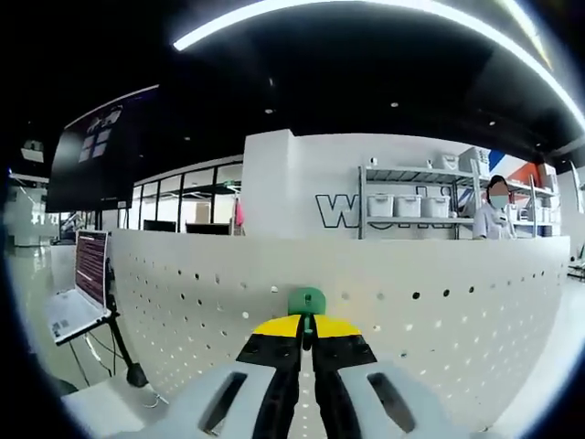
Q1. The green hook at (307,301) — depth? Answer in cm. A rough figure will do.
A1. Approx. 12 centimetres

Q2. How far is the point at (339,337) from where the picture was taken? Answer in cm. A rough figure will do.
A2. Approx. 8 centimetres

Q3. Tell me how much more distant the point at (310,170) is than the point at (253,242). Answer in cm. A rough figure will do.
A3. Approx. 257 centimetres

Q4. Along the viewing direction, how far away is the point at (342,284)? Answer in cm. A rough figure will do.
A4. Approx. 12 centimetres

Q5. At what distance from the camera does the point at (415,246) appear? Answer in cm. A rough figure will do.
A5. Approx. 11 centimetres

